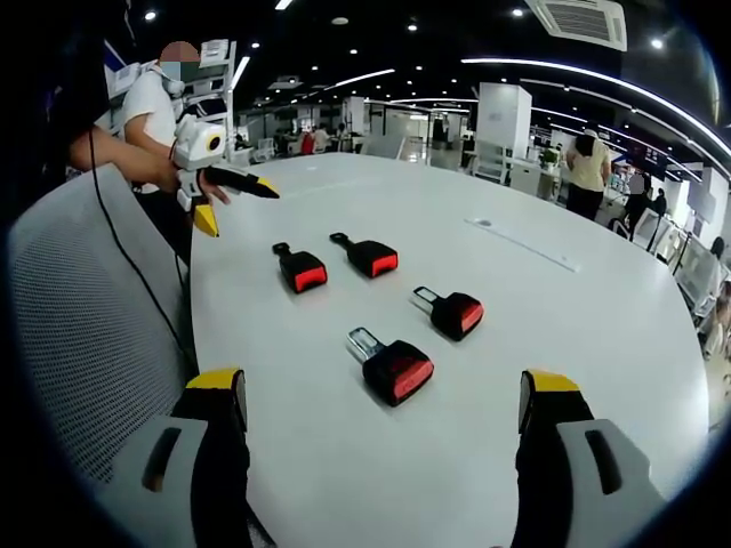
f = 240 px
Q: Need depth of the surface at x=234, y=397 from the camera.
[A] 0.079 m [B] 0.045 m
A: A
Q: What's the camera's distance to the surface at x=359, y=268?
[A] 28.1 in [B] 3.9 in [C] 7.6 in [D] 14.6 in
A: D
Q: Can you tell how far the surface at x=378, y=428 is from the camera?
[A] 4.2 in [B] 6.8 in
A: B
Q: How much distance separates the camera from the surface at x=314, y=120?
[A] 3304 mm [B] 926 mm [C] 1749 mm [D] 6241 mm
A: D
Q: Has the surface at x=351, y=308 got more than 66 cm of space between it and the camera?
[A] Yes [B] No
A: B
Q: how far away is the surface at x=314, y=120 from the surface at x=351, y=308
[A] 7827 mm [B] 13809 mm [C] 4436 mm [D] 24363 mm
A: A
